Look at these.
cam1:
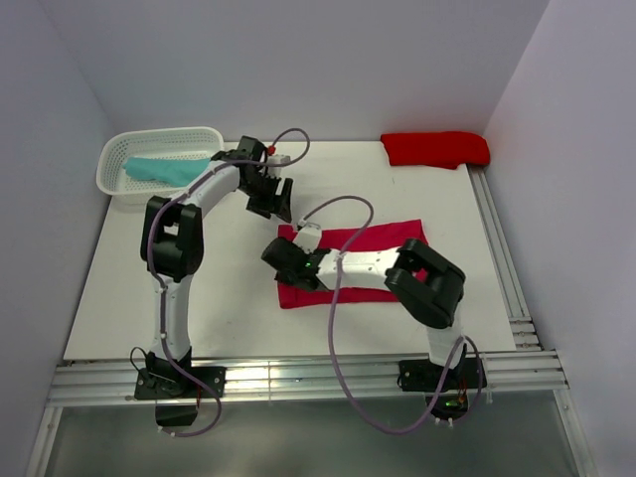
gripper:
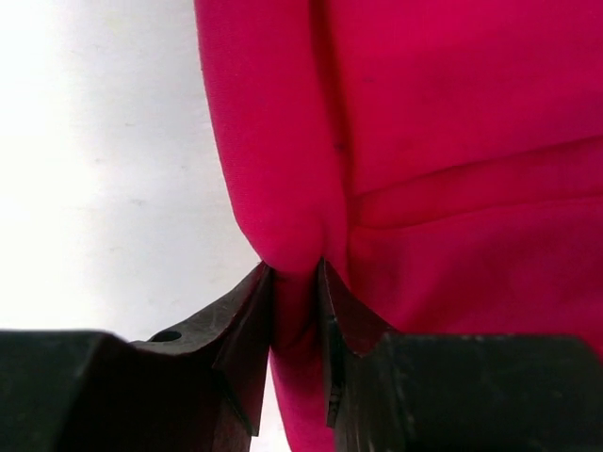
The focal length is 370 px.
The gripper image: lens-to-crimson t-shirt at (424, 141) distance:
12.8 centimeters
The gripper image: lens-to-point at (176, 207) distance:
18.1 centimeters
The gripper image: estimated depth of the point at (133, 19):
16.3 centimeters
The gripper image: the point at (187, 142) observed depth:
16.9 centimeters
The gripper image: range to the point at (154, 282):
19.8 centimeters
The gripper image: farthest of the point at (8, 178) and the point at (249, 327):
The point at (8, 178)
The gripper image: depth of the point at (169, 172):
17.7 centimeters
